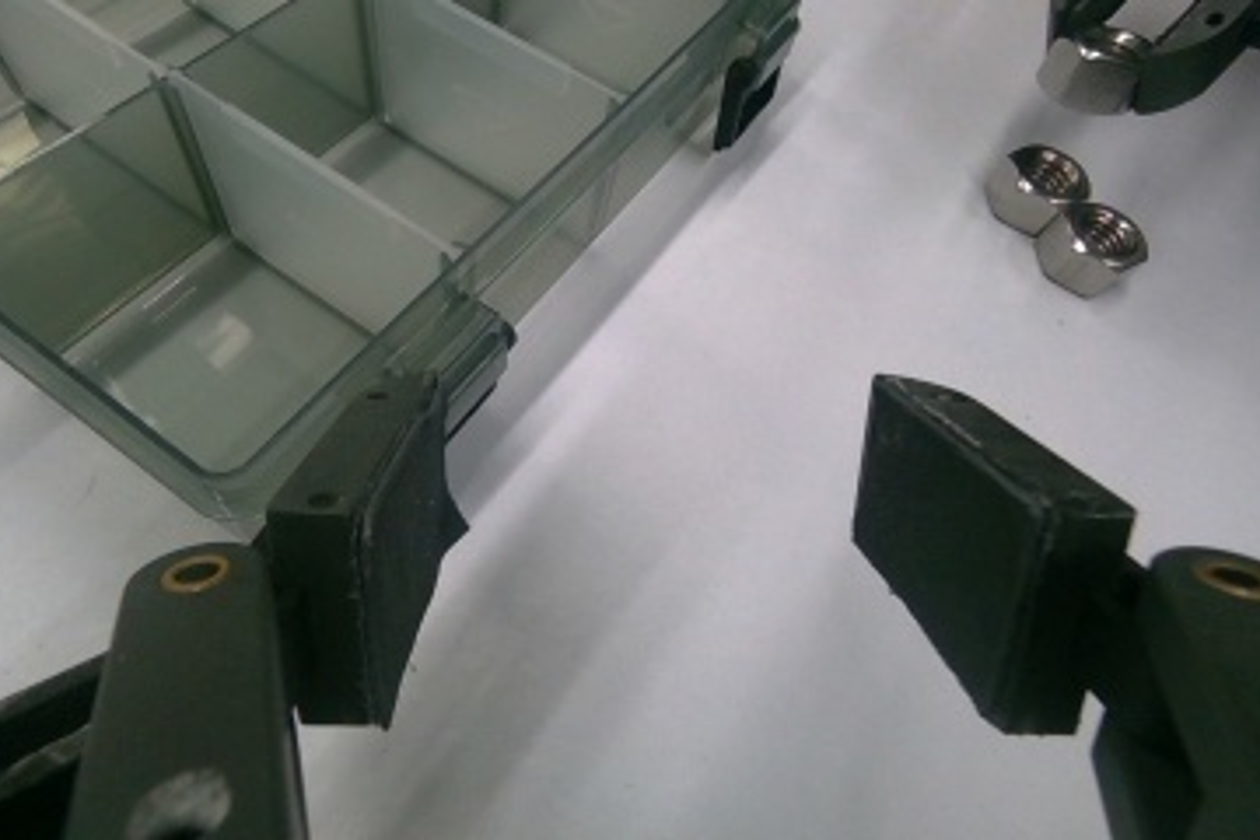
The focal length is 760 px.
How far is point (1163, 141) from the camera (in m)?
0.23
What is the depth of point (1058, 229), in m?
0.19
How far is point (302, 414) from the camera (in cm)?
9.2
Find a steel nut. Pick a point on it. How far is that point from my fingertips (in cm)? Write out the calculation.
Where the fingertips would meet: pixel (645, 434), depth: about 11.2 cm
Steel nut: pixel (1093, 61), depth: about 16.0 cm
Ahead = object depth - fingertip depth = 16.0 - 11.2 = 4.8 cm
Right of the fingertips: about 10.0 cm
Down from the fingertips: about -7.8 cm
Distance = sqrt(ahead^2 + right^2 + down^2) = sqrt(4.8^2 + 10.0^2 + (-7.8)^2) = 13.6 cm
